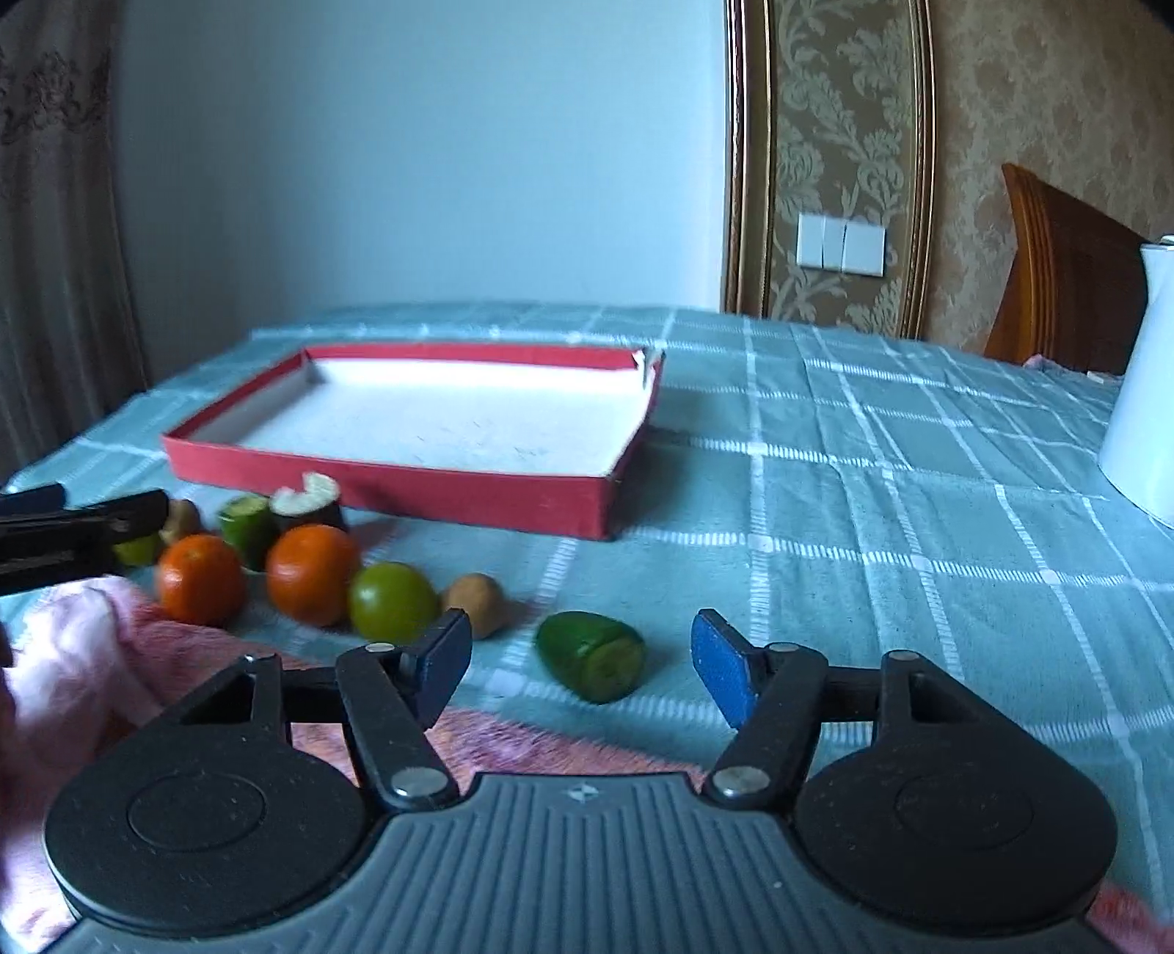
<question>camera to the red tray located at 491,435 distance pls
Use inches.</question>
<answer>The red tray located at 491,435 sits about 14 in away.</answer>
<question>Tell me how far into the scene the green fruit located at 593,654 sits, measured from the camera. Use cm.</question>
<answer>I'd estimate 17 cm.</answer>
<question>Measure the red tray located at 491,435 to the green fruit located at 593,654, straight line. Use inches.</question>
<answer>Roughly 9 in in a straight line.</answer>
